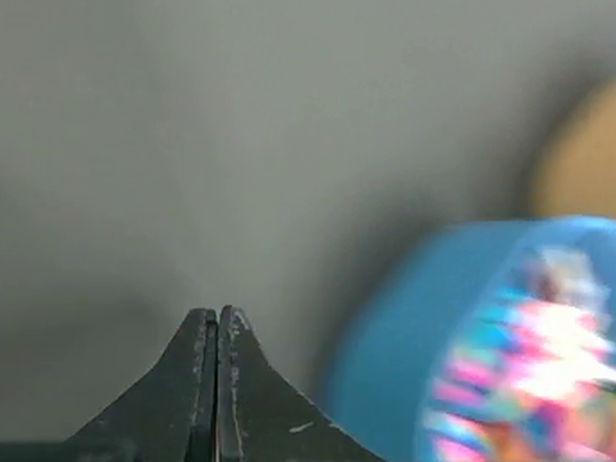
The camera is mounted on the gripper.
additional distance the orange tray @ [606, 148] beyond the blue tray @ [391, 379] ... 0.061 metres
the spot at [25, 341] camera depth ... 0.134 metres
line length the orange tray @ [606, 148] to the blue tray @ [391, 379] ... 0.111 metres
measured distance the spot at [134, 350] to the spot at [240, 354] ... 0.045 metres
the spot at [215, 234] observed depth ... 0.163 metres
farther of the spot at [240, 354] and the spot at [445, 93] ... The spot at [445, 93]
